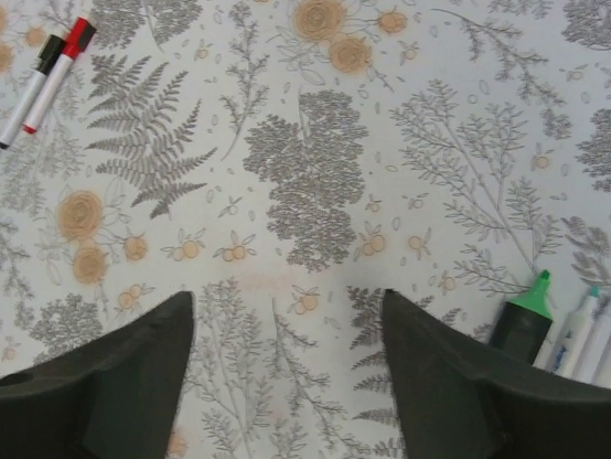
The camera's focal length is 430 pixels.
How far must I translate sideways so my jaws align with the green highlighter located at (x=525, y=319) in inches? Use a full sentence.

The sideways correction needed to align the end effector with the green highlighter located at (x=525, y=319) is 5.4in right.

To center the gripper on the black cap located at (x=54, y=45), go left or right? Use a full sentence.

For alignment with the black cap located at (x=54, y=45), the direction of travel is left.

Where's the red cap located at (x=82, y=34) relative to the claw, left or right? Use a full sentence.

The red cap located at (x=82, y=34) is positioned to the gripper's left.

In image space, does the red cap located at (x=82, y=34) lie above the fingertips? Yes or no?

Yes.

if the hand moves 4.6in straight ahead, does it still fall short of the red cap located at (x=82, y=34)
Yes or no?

yes

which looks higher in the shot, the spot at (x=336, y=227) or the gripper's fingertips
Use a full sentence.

In the shot, the spot at (x=336, y=227) appears higher than the gripper's fingertips.

